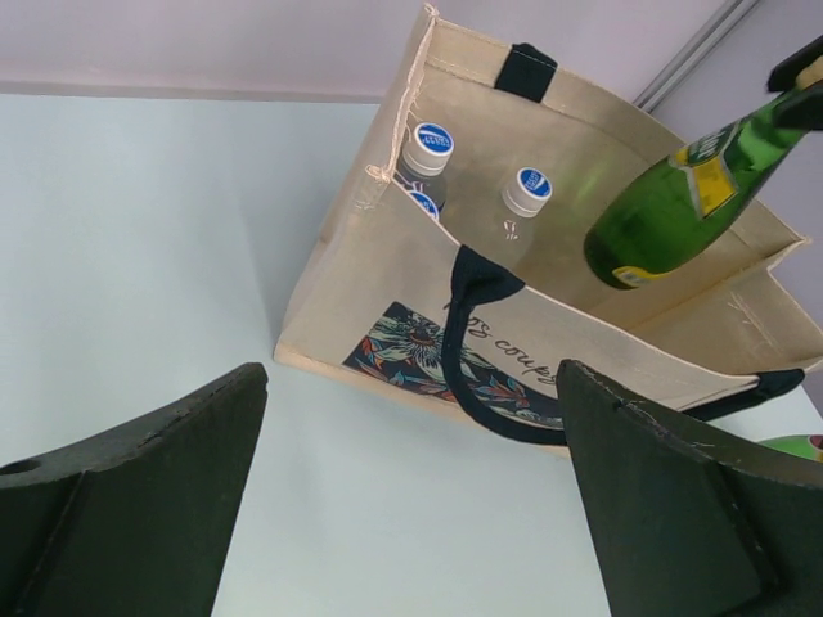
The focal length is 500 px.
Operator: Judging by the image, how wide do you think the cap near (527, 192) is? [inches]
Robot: 1.1 inches
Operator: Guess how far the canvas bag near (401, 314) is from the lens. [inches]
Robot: 13.2 inches
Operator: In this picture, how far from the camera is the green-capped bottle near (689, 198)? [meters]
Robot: 0.313 meters
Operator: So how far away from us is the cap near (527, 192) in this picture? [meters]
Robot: 0.352 meters
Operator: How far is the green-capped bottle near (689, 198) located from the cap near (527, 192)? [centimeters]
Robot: 10.2 centimeters
